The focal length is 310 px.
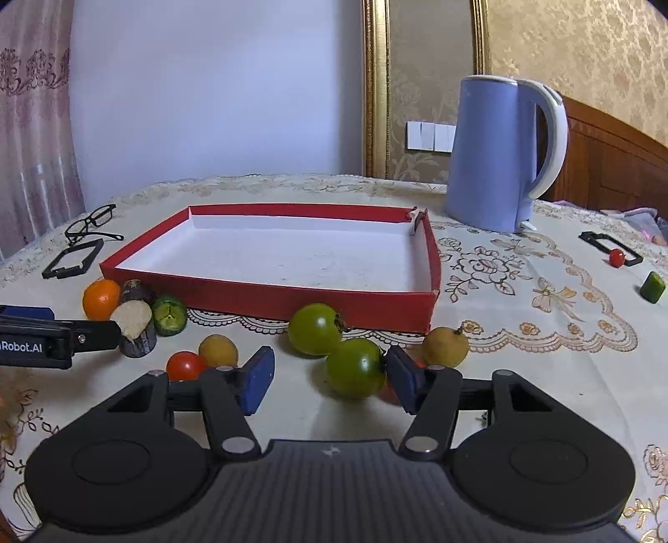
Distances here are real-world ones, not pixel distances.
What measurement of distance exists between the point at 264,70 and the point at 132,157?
24.18 inches

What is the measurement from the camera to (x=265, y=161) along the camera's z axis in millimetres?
993

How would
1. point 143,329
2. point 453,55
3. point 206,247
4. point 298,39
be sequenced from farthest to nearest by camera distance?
point 298,39
point 453,55
point 206,247
point 143,329

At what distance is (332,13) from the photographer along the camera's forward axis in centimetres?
73.0

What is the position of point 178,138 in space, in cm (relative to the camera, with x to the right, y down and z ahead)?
(-55.2, -50.9, 95.4)

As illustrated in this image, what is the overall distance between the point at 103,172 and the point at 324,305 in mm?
1335

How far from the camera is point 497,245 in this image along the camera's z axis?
1.168 ft

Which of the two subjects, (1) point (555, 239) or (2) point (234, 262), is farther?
(1) point (555, 239)

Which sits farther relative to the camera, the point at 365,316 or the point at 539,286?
the point at 539,286

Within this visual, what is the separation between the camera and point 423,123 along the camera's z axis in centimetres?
82.2

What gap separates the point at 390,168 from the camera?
904 millimetres

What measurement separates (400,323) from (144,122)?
3.958 ft

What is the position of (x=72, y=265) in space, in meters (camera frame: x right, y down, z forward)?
(-0.367, -0.020, 0.331)

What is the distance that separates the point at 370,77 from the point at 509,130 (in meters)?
0.58

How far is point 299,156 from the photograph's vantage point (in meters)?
0.98

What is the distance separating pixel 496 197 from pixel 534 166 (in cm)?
8.0

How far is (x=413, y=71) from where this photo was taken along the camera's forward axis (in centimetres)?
75.5

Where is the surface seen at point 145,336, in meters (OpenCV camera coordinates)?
(-0.132, 0.041, 0.192)

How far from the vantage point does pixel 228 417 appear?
67mm

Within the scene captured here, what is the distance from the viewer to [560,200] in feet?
2.64

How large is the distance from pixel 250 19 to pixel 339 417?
1.14m

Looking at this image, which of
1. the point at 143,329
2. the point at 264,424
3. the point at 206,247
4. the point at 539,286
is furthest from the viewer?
the point at 206,247

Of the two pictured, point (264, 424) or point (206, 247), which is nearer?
point (264, 424)
